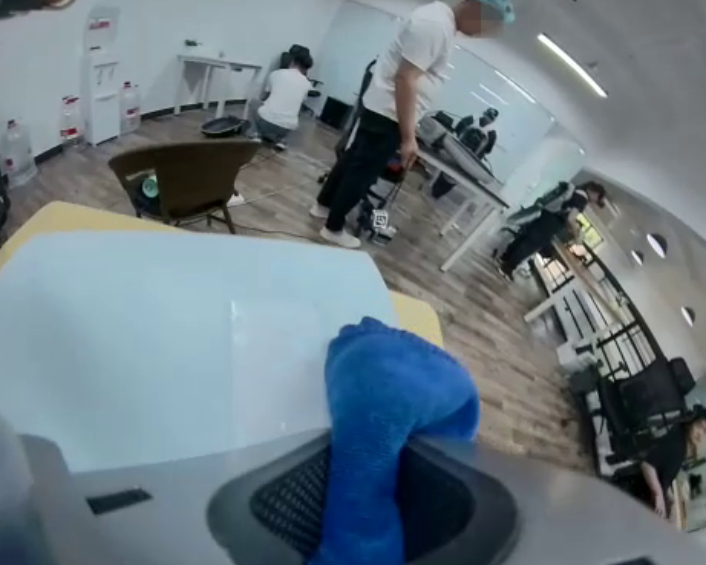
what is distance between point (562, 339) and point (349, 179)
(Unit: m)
About 3.199 meters apart.
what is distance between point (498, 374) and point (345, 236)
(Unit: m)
About 1.505 meters apart.
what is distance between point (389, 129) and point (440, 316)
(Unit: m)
About 1.231 meters apart.
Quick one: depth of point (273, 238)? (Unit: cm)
It's roughly 144.7 centimeters from the lens.
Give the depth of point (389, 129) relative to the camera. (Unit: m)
1.199 meters from the camera.
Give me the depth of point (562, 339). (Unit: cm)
It's 227.9 centimeters away.
